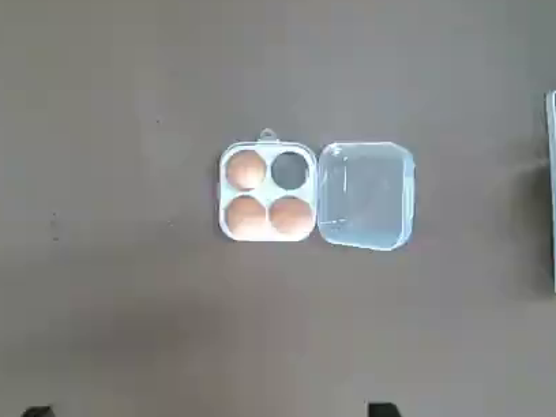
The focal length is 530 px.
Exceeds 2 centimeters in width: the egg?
Yes.

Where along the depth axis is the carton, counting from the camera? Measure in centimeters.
The camera is 55.6 centimeters from the carton.

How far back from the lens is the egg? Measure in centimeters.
The depth is 54.6 centimeters.

